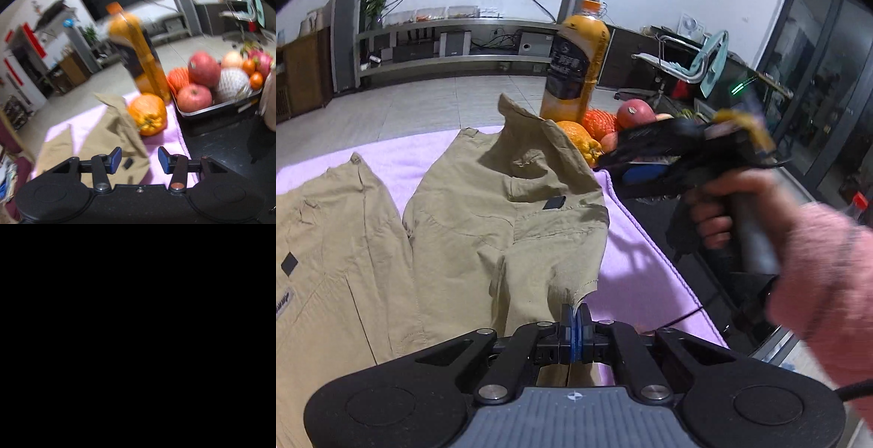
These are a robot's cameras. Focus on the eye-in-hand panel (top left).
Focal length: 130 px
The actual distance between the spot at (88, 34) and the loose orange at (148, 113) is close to 222cm.
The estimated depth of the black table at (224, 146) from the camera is 22cm.
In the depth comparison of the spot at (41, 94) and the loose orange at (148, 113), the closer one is the loose orange at (148, 113).
